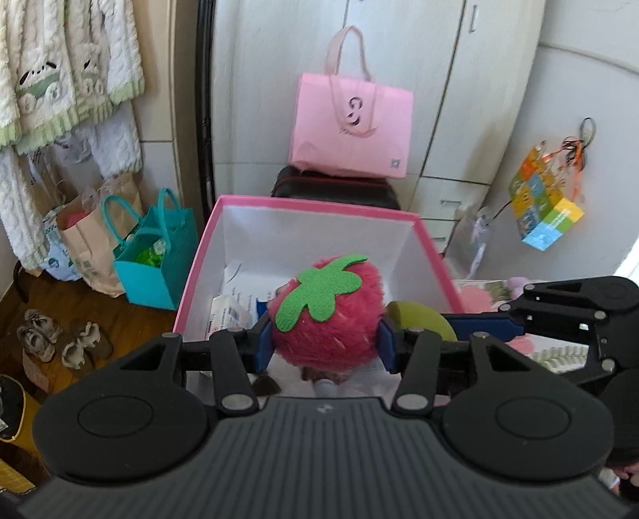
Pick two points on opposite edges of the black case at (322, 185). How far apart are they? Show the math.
Physical size: about 33.8 cm
Endpoints: (276, 180), (395, 193)
Apparent size = sqrt((395 - 276)^2 + (193 - 180)^2) = 120 px
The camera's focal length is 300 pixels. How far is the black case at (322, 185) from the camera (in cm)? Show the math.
Depth = focal length * physical size / apparent size = 300 * 33.8 / 120 = 84.5 cm
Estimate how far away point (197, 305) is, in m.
0.203
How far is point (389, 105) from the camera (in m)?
0.728
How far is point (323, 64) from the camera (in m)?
0.719
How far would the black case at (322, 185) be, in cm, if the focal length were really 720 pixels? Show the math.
Depth = focal length * physical size / apparent size = 720 * 33.8 / 120 = 202.8 cm
